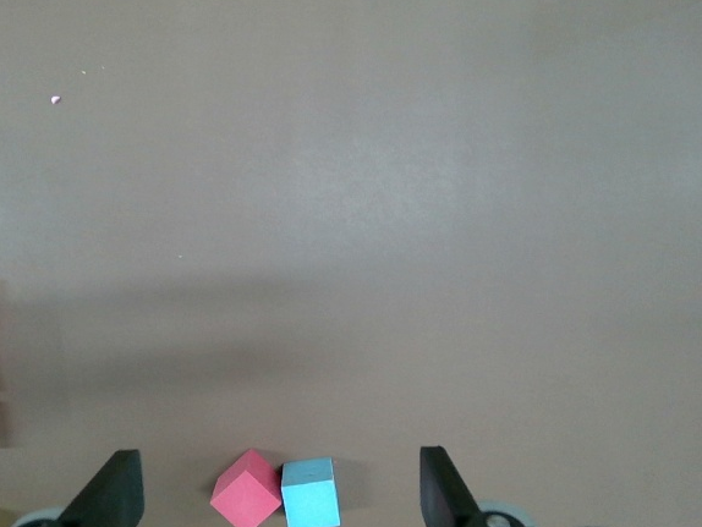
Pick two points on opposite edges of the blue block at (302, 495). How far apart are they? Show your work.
True size ≈ 6.1 cm
Edges: (283, 498), (335, 491)
Apparent size = √((335 − 283)² + (498 − 491)²) = 52 px
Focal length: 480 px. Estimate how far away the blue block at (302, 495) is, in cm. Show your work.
Distance = focal length × true size / apparent size = 480 × 6.1 / 52 = 56.3 cm
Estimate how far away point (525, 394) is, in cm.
59.9
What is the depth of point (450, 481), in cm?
12.4
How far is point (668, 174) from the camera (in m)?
0.571
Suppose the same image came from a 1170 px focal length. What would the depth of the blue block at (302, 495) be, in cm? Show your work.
Distance = focal length × true size / apparent size = 1170 × 6.1 / 52 = 137.2 cm
